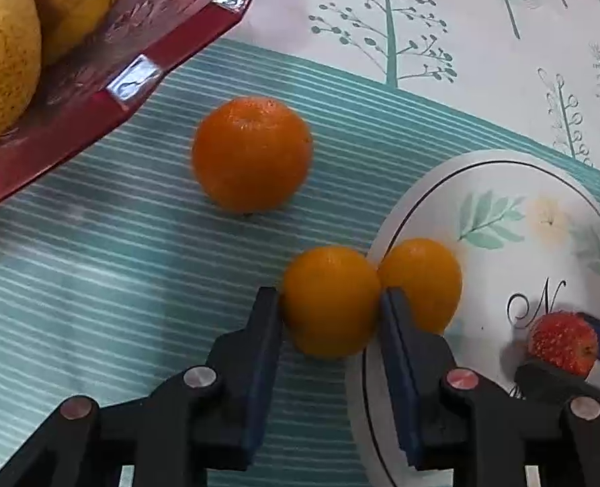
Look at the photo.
Need depth of the point at <496, 190> from the camera. Measure in centimetres. A rough figure will do. Reply in plain English.
Answer:
The point at <496, 190> sits about 18 centimetres away.
Depth to the point at <498, 12>, please. Measure in centimetres. A rough figure will do. Reply in plain English.
Answer:
I'd say 23 centimetres.
Checking: how far is the point at <281, 402> from my camera right now, in centimetres? A rough figure will do. Reply in plain English.
Answer:
The depth is 13 centimetres.
Could you estimate how much farther the point at <167, 150> is from the camera than the point at <471, 393>, in centimetres? A rough figure will do. Reply in plain English.
Answer:
7 centimetres farther.
